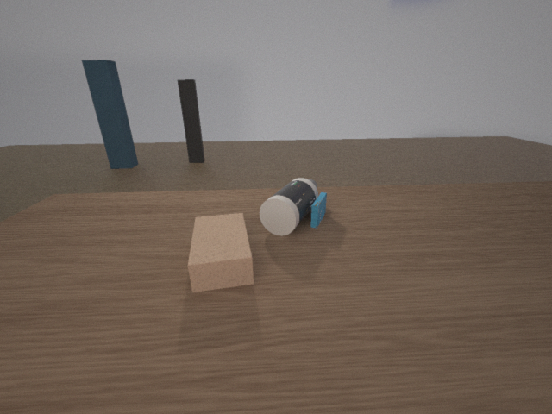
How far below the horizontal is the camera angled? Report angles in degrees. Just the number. 24
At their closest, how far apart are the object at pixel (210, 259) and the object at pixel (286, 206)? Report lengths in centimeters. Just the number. 2.9
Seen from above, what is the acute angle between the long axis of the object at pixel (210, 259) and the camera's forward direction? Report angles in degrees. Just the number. 11
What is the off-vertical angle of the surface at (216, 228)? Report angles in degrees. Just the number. 90
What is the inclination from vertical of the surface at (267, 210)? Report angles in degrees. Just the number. 0
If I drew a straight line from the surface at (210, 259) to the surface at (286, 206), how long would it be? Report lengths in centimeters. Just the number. 15.2
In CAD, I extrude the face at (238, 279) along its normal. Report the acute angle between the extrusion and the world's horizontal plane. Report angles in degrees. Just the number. 0
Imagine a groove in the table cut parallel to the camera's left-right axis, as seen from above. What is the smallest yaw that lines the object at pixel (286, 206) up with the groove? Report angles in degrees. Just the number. 64
